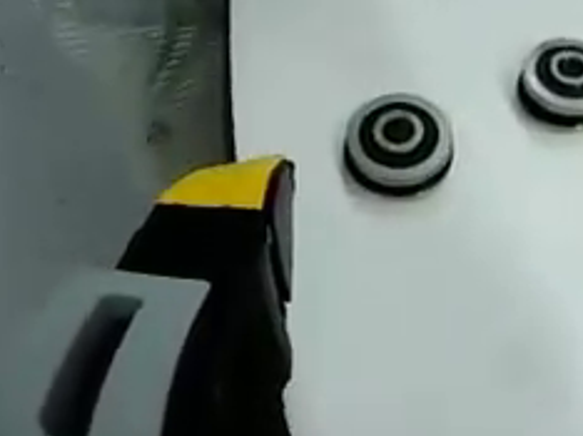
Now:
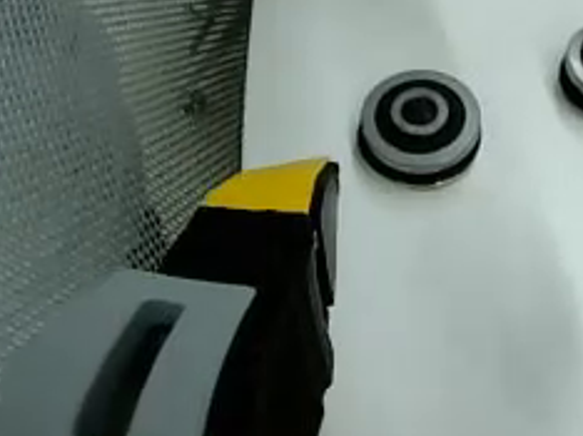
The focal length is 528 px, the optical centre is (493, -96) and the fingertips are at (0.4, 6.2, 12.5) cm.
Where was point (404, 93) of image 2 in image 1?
[384, 115]
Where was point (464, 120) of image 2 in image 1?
[438, 138]
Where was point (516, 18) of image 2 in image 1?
[474, 35]
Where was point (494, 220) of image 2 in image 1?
[469, 226]
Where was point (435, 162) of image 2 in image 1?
[414, 175]
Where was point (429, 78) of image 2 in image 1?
[404, 101]
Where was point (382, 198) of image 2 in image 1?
[366, 208]
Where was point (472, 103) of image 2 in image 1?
[443, 121]
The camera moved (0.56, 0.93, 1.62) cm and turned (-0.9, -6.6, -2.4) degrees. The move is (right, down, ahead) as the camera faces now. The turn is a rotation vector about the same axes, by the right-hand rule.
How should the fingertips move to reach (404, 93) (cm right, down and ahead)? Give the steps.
In image 1: (384, 115)
Lens distortion: too large to triangulate
Depth ≈ 17.5 cm
Right of the camera ≈ -3.1 cm
Down from the camera ≈ 6.6 cm
Offset = (right, down, depth) - fingertips = (-3.1, 6.6, 17.5) - (0.4, 6.2, 12.5) = (-3.5, 0.4, 5.0) cm
Between the fingers? no
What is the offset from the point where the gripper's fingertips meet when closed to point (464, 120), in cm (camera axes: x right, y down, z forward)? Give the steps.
In image 1: (438, 138)
Lens distortion: too large to triangulate
Depth ≈ 17.0 cm
Right of the camera ≈ -1.0 cm
Down from the camera ≈ 7.4 cm
Offset = (right, down, depth) - fingertips = (-1.0, 7.4, 17.0) - (0.4, 6.2, 12.5) = (-1.4, 1.2, 4.5) cm
Between the fingers? no
